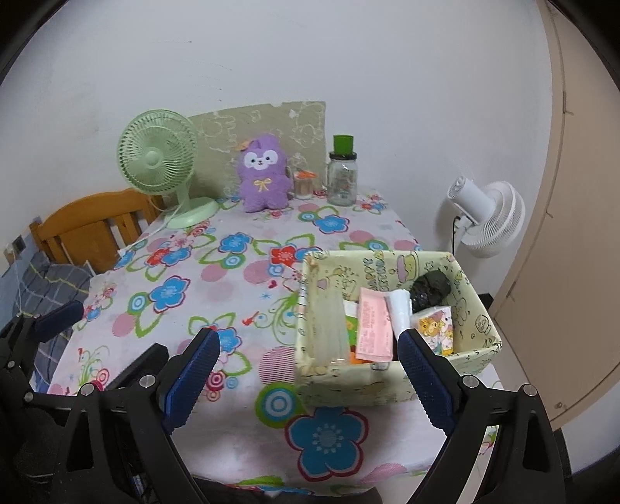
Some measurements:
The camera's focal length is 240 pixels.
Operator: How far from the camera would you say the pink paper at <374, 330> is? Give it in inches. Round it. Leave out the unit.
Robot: 9
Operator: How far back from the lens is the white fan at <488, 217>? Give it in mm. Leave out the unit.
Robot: 598
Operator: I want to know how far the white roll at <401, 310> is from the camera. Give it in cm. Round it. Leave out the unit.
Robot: 24
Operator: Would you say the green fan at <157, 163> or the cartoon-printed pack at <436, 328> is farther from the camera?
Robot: green fan
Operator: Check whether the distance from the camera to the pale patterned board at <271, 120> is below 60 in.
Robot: yes
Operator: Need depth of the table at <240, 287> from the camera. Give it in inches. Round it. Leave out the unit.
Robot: 15
